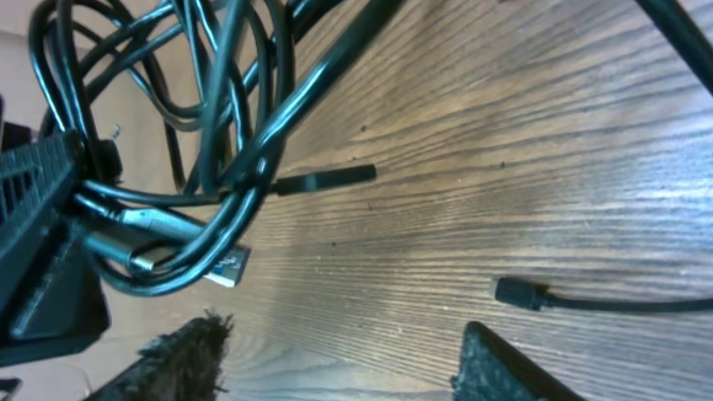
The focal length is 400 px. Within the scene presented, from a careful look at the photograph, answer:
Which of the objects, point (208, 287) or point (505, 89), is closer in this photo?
point (505, 89)

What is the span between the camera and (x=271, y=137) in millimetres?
102

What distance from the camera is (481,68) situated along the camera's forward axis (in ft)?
0.678

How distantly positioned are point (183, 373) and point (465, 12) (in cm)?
21.4

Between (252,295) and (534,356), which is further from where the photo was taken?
(252,295)

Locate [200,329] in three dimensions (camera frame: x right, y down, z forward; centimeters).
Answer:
(-3.3, 2.7, 8.3)

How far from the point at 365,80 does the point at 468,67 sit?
0.085 meters

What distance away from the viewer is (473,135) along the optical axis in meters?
0.211

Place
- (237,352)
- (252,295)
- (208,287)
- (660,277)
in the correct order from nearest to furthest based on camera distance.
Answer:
(660,277)
(252,295)
(237,352)
(208,287)

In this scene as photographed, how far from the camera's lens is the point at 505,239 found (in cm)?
19.7

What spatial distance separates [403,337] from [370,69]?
0.584 ft

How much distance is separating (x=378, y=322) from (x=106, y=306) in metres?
0.163

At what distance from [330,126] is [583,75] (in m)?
0.184

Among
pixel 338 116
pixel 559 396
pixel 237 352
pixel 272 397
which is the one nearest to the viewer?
pixel 559 396

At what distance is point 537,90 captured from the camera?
0.603 feet

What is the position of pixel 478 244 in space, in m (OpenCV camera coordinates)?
(0.063, 0.023, 0.209)

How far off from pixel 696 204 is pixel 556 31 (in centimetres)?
8.9

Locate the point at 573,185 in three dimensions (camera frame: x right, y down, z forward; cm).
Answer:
(9.2, -0.7, 17.2)

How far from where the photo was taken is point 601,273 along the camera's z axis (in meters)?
0.165

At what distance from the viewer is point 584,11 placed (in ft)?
0.550

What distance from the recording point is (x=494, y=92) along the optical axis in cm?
20.1

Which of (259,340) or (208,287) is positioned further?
(208,287)

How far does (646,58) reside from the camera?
151mm
